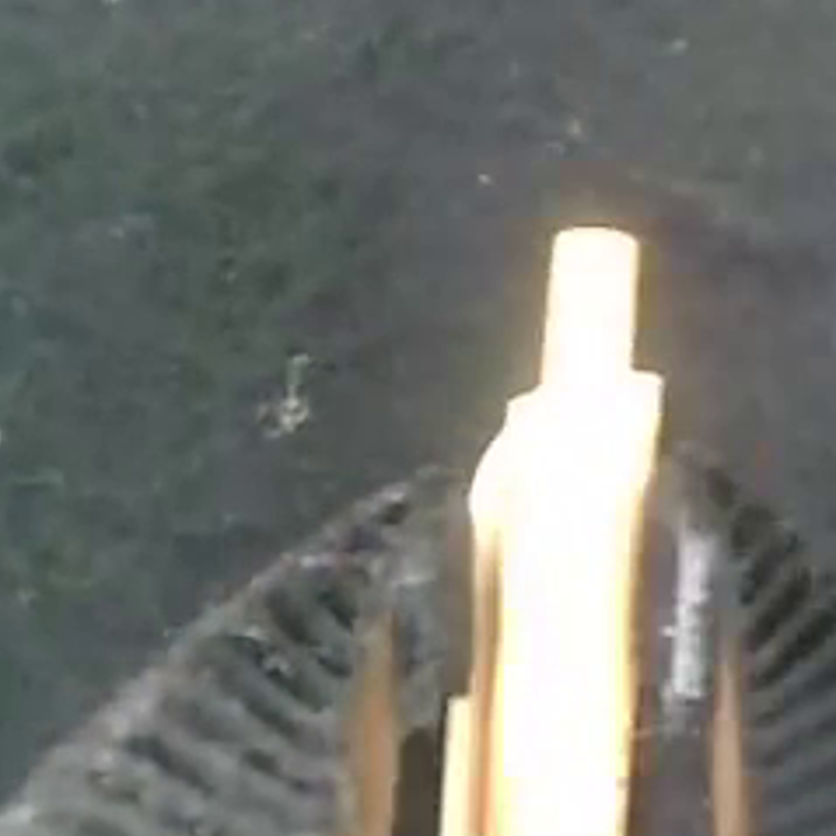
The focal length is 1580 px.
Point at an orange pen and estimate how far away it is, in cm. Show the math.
Position in the image: (547, 680)
Opposite edges: (471, 692), (638, 705)
Apparent size = sqrt((638 - 471)^2 + (705 - 692)^2) = 168 px
Real size: about 1.3 cm
Distance = focal length * real size / apparent size = 1580 * 1.3 / 168 = 12.2 cm
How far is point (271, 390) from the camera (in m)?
0.123
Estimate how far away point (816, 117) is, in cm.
12.1
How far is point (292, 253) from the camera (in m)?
0.121
